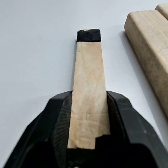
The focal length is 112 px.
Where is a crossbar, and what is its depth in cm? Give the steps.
Location: (89, 79)
Edges: (73, 88), (106, 91)
Apparent size = √((106 − 73)² + (91 − 88)²) = 33 px
Real size ≈ 2.8 cm
Distance from the camera = focal length × real size ÷ apparent size = 112 × 2.8 ÷ 33 = 9.5 cm
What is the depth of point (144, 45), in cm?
11.3
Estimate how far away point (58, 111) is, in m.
0.06
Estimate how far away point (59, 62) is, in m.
0.12
